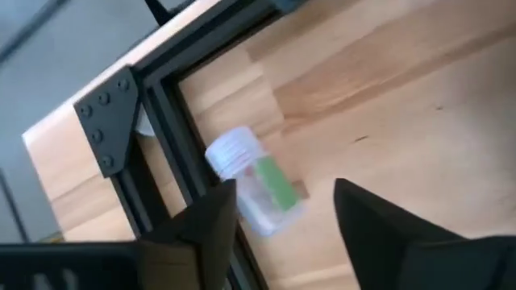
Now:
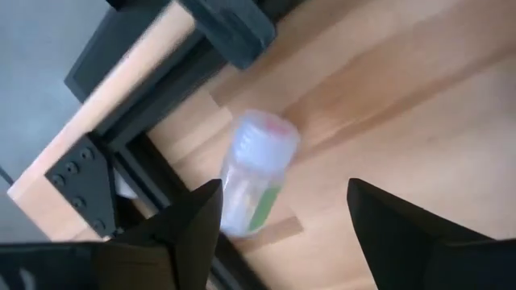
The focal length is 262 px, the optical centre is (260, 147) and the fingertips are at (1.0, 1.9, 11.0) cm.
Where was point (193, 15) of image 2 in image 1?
out of view
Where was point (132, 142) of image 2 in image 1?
[166, 79]
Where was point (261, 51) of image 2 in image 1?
[307, 1]
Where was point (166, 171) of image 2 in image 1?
[188, 119]
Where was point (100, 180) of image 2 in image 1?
[125, 114]
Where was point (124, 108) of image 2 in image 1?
[165, 49]
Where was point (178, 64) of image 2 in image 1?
[233, 4]
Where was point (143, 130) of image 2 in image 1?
[179, 68]
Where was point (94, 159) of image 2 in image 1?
[128, 89]
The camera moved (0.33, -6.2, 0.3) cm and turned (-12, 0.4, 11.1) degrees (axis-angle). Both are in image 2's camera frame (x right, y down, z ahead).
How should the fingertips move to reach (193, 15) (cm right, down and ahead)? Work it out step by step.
Same point in image 1: out of view, so can't triangulate
Depth ≈ 10.3 cm
Right of the camera = (x - centre x) * depth / focal length = (193 - 260) * 10.3 / 262 = -2.6 cm
Down from the camera = (y - centre y) * depth / focal length = (15 - 147) * 10.3 / 262 = -5.2 cm
From the fingertips = (right, down, depth) - fingertips = (-2.6, -5.2, 10.3) - (1.0, 1.9, 11.0) = (-3.6, -7.1, -0.7) cm
Between the fingers? no
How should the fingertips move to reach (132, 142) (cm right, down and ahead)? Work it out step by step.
Same point in image 1: (166, 79)
Lens distortion: small
With the camera's turn undone = (166, 79) rotated by (12, -0.4, -11.1) degrees = (139, 38)
Disparity in y = 38 - 142 = -104 px
Pixels from centre = 38 - 147 = -109 px
Depth = (focal length * move down - pixels from centre * move ahead) / disparity = (262 * (-6.2) - (-109) * 0.3) / (-104) = (-1624.4 - (-32.7)) / (-104) = -1591.7 / (-104) = 15.3 cm
Right of the camera = (x - centre x) * depth / focal length = (132 - 260) * 15.3 / 262 = -7.5 cm
Down from the camera = (y - centre y) * depth / focal length = (142 - 147) * 15.3 / 262 = -0.3 cm
From the fingertips = (right, down, depth) - fingertips = (-7.5, -0.3, 15.3) - (1.0, 1.9, 11.0) = (-8.5, -2.2, 4.3) cm
Between the fingers? no
